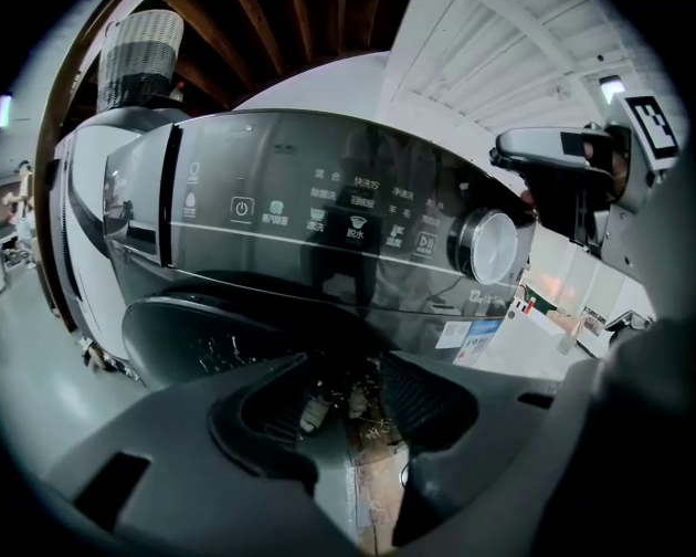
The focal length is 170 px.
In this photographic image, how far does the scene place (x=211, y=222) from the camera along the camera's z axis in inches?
4.15

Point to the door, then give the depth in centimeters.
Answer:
(197,332), 10.7 centimeters

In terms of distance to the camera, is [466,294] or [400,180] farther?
[466,294]

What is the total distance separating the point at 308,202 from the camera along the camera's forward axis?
0.11 m

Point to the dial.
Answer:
(484, 248)

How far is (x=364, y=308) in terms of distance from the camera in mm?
139

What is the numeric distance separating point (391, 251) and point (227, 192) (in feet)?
0.43

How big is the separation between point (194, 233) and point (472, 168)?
0.786ft

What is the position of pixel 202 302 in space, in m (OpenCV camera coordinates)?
(-0.114, 0.019, 0.106)

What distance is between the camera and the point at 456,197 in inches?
4.48

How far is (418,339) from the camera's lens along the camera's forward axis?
0.16 metres

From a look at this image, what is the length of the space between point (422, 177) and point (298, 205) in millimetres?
93

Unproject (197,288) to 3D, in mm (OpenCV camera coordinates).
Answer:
(-139, 10, 123)

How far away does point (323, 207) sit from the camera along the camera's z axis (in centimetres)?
11.0

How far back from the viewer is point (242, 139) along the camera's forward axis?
0.285 ft

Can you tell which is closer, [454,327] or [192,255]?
[192,255]

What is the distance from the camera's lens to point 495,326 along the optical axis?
6.70 inches

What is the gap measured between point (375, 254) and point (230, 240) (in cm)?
11.3

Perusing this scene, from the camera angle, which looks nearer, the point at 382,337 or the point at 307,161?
the point at 307,161
